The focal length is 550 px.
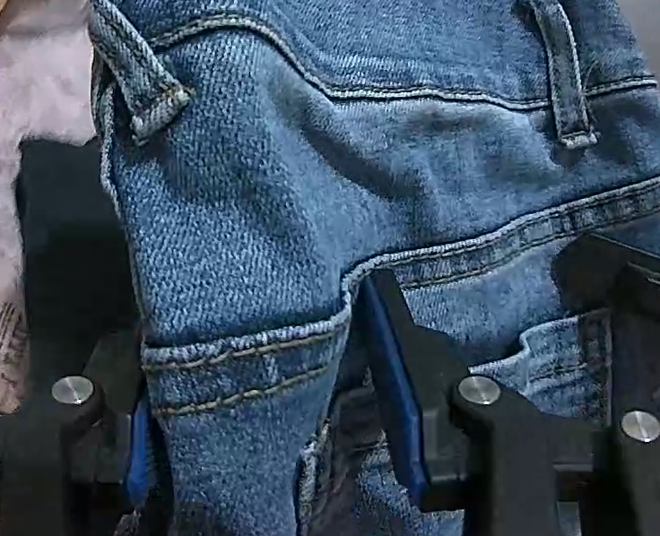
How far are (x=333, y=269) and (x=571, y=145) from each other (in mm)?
90

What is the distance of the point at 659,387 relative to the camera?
13.7cm

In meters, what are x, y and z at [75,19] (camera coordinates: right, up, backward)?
(-0.210, 0.199, -0.386)

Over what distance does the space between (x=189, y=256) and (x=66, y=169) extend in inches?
9.39

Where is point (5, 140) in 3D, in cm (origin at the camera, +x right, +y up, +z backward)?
(-21.8, 7.8, -31.7)

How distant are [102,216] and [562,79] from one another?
0.248m

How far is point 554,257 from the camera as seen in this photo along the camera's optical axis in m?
0.150

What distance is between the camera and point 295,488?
101 millimetres

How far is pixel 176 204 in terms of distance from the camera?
9.0 cm

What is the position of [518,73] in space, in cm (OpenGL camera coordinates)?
(5.6, 5.3, -14.5)

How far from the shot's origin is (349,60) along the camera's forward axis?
119mm

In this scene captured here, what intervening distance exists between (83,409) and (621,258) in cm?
14.0

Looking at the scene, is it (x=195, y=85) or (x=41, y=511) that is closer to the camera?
(x=41, y=511)

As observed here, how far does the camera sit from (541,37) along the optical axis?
0.146m

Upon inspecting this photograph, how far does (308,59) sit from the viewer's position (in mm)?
111

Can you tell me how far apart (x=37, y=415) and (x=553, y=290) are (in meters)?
0.131

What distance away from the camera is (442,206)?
13.3 cm

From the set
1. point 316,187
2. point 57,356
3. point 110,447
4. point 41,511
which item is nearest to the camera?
point 41,511

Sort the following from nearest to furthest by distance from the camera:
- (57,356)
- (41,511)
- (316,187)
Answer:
(41,511) → (316,187) → (57,356)

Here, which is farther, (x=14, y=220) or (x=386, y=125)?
(x=14, y=220)

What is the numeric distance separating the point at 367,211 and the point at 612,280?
80 mm

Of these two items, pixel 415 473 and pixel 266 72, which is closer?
pixel 415 473

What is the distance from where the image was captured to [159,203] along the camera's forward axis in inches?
3.53
